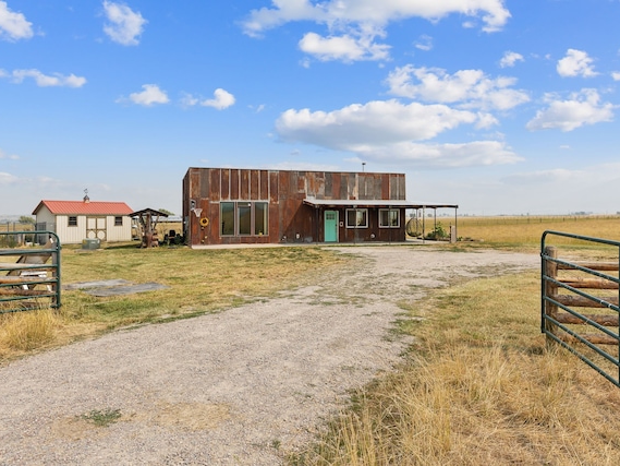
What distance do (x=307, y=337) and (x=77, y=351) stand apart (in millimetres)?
3167

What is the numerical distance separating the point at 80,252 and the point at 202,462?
24.7m

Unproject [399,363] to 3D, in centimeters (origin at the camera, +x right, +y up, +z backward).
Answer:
(107, -157, -516)

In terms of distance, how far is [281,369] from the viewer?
4.98 m

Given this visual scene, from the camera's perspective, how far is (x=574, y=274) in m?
12.8

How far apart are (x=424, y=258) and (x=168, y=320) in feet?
43.6

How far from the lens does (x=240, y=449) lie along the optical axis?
3244 mm

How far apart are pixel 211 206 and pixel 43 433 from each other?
23.8 m

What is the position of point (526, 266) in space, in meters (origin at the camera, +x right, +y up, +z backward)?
(7.64, -1.19, -15.30)

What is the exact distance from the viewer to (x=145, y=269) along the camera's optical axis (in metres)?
15.7

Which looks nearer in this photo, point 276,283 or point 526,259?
point 276,283

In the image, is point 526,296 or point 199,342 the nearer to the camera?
point 199,342

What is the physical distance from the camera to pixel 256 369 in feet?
16.3

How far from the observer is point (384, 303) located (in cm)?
887

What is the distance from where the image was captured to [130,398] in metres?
4.14

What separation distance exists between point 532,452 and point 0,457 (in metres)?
3.99

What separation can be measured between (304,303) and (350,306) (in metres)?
0.96

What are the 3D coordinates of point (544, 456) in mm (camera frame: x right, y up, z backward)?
(1754, -1675, -3254)

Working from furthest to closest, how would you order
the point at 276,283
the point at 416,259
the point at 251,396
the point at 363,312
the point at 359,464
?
the point at 416,259 → the point at 276,283 → the point at 363,312 → the point at 251,396 → the point at 359,464

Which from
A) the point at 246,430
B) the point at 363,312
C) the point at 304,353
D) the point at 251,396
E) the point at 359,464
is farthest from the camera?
the point at 363,312

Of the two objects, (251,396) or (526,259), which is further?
(526,259)

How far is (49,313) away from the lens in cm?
694

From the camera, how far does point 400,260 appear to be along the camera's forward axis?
17.6 metres
